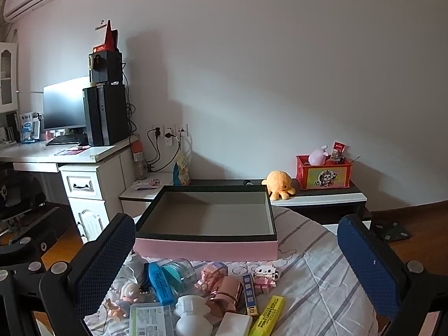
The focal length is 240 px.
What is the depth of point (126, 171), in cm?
140.0
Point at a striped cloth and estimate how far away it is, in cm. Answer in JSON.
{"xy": [325, 331], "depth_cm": 23.7}
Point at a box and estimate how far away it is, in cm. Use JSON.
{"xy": [327, 176], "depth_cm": 136.7}
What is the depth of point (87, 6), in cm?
140.4
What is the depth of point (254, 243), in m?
0.398
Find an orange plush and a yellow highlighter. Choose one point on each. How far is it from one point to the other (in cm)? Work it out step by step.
Orange plush: at (279, 183), depth ≈ 130.9 cm
Yellow highlighter: at (262, 329), depth ≈ 24.6 cm
Offset across the image ≈ 21.6 cm
Depth offset = 130.9 - 24.6 = 106.3 cm
Total distance = √(offset across the image² + depth offset²) = √(21.6² + 106.3²) = 108.5 cm
